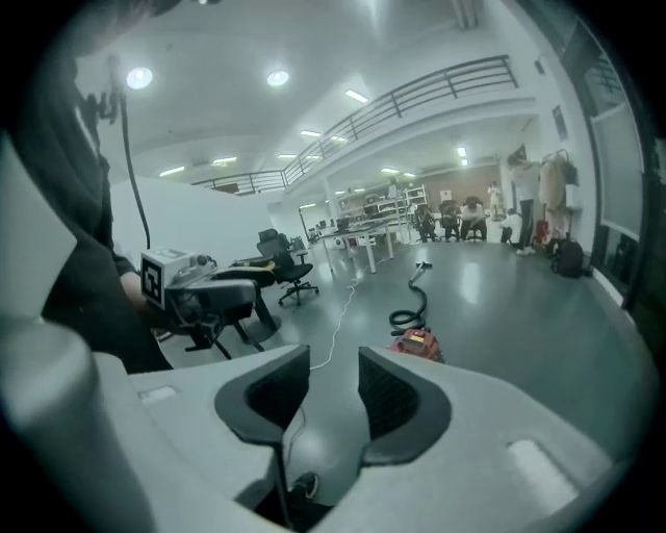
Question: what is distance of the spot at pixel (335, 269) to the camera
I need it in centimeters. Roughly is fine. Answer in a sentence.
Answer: It's about 328cm away.

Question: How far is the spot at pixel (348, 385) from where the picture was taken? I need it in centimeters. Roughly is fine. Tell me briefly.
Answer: Roughly 90cm.

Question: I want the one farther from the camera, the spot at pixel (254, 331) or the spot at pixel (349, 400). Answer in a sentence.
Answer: The spot at pixel (254, 331) lies farther out.

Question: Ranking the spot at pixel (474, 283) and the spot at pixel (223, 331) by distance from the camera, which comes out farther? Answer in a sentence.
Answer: It would be the spot at pixel (223, 331).

